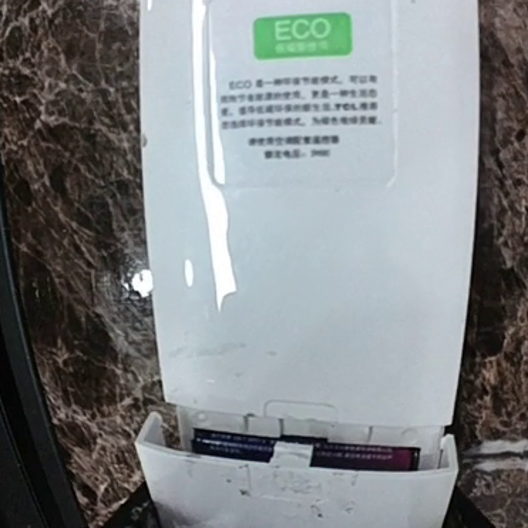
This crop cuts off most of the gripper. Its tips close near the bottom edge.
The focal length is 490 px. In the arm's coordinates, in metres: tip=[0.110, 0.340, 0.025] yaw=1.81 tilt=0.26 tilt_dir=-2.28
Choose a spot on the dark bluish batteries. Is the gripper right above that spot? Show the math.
Dark bluish batteries: pixel (236, 446)
Where the gripper would land: (296, 504)
Offset right in the image ≈ -0.011 m
Offset up in the image ≈ 0.017 m
Image right, in the arm's axes = (cos(yaw), sin(yaw)) = (cos(1.81), sin(1.81)) = (-0.237, 0.972)
Image up, in the arm's axes = (-sin(yaw), cos(yaw)) = (-0.972, -0.237)
Move = offset right × image right + offset up × image up = -0.011 × (-0.237, 0.972) + 0.017 × (-0.972, -0.237) = (-0.014, -0.015) m
New position = tip + move = (0.110, 0.340) + (-0.014, -0.015) = (0.096, 0.325) m
Length of the move = √((-0.014)² + (-0.015)²) = 0.021 m
Lined up (within 0.02 m)? 0.021 ≥ 0.02, so no
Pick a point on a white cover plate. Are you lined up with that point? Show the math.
White cover plate: pixel (293, 513)
Where the gripper would land: (296, 504)
Offset right in the image ≈ 0.001 m
Offset up in the image ≈ 0.008 m
Image right, in the arm's axes = (cos(yaw), sin(yaw)) = (cos(1.81), sin(1.81)) = (-0.237, 0.972)
Image up, in the arm's axes = (-sin(yaw), cos(yaw)) = (-0.972, -0.237)
Move = offset right × image right + offset up × image up = 0.001 × (-0.237, 0.972) + 0.008 × (-0.972, -0.237) = (-0.008, -0.001) m
New position = tip + move = (0.110, 0.340) + (-0.008, -0.001) = (0.102, 0.339) m
Length of the move = √((-0.008)² + (-0.001)²) = 0.008 m
Lined up (within 0.02 m)? 0.008 < 0.02, so yes
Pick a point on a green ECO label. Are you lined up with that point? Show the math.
Green ECO label: pixel (302, 36)
Where the gripper would land: (296, 504)
Offset right in the image ≈ 0.002 m
Offset up in the image ≈ 0.089 m
Image right, in the arm's axes = (cos(yaw), sin(yaw)) = (cos(1.81), sin(1.81)) = (-0.237, 0.972)
Image up, in the arm's axes = (-sin(yaw), cos(yaw)) = (-0.972, -0.237)
Move = offset right × image right + offset up × image up = 0.002 × (-0.237, 0.972) + 0.089 × (-0.972, -0.237) = (-0.087, -0.019) m
New position = tip + move = (0.110, 0.340) + (-0.087, -0.019) = (0.023, 0.321) m
Length of the move = √((-0.087)² + (-0.019)²) = 0.089 m
Lined up (within 0.02 m)? 0.089 ≥ 0.02, so no
